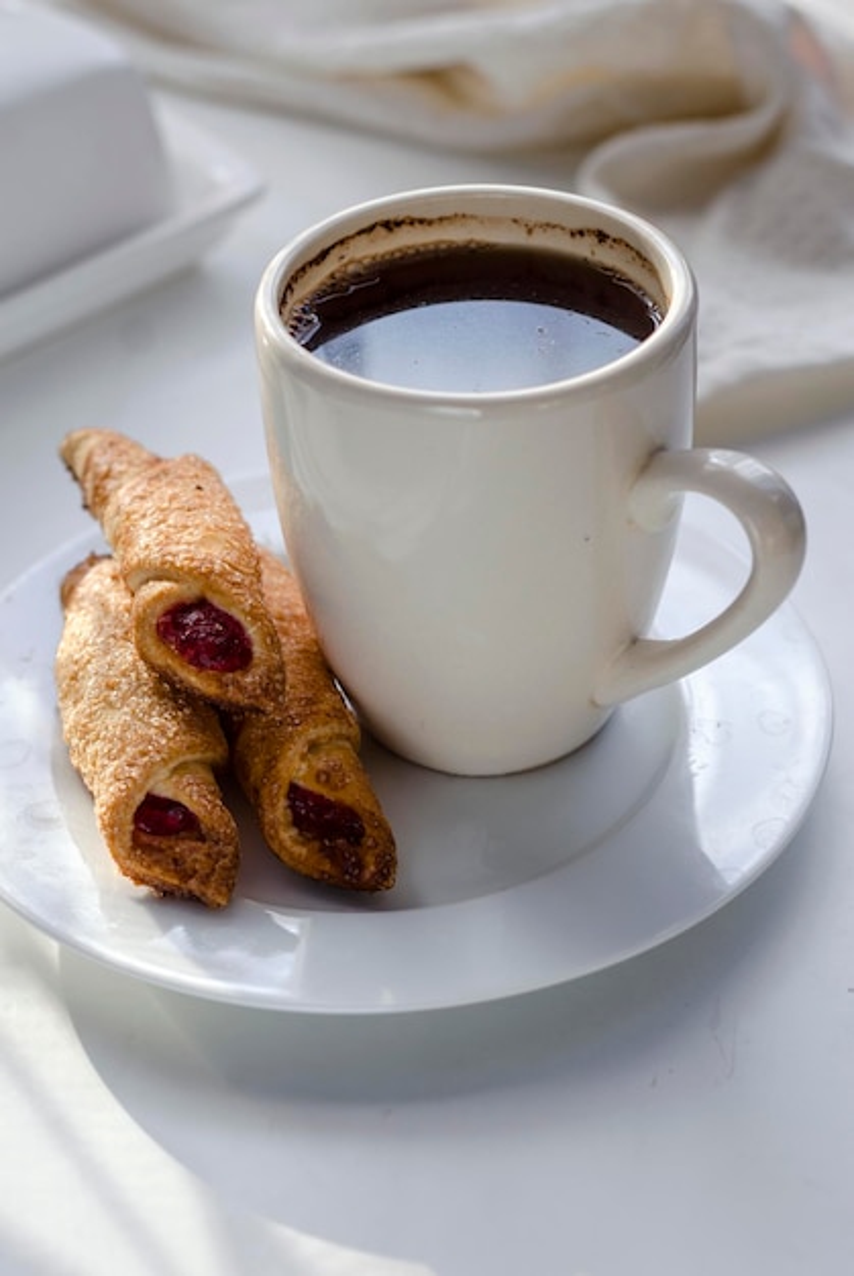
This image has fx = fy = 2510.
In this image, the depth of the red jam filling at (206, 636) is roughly 499 millimetres.
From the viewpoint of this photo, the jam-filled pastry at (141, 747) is 490 millimetres away.
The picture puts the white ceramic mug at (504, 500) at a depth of 471 millimetres.
